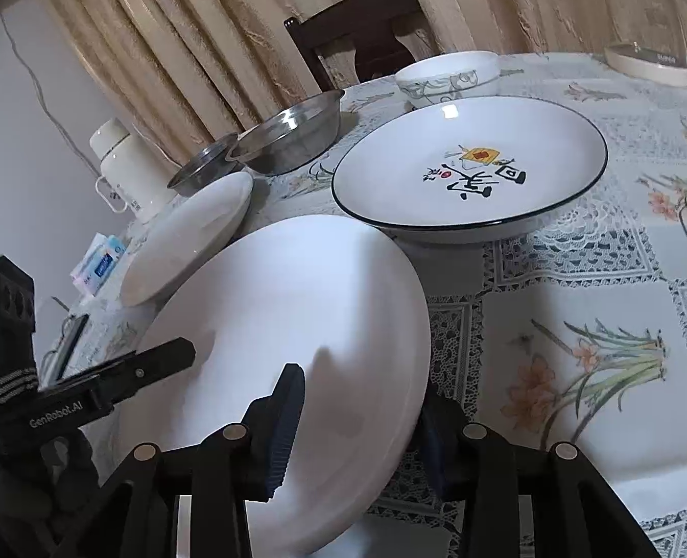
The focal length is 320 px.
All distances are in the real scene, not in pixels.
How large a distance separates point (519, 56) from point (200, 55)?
2.730ft

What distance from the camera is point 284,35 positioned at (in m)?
0.663

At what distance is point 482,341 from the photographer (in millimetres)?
124

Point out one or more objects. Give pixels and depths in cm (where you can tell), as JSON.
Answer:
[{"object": "tissue pack", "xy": [100, 263], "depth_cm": 48.6}, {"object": "plain white plate", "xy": [294, 299], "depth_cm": 18.5}, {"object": "black-rimmed decorated plate", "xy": [467, 165], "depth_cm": 20.0}, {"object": "small patterned white bowl", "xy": [446, 74]}, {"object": "glass kettle", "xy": [661, 47]}]

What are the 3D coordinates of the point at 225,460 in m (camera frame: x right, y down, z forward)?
(-0.029, 0.043, 0.063)

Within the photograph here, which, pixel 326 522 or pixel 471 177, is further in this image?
pixel 471 177

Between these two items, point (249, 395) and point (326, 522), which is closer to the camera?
point (326, 522)

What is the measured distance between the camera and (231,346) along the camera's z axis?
18.6cm

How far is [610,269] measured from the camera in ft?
0.366

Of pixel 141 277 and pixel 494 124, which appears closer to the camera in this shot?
pixel 494 124

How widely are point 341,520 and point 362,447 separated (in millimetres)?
29

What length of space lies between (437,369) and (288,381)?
6.3cm

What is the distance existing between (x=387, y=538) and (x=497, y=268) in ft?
0.434

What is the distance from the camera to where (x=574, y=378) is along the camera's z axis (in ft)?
0.306

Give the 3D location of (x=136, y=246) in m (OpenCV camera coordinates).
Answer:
(-0.398, -0.065, 0.507)

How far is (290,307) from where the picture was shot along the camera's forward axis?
18.3cm

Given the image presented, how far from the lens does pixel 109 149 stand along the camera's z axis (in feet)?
1.574

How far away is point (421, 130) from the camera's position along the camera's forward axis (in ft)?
0.763
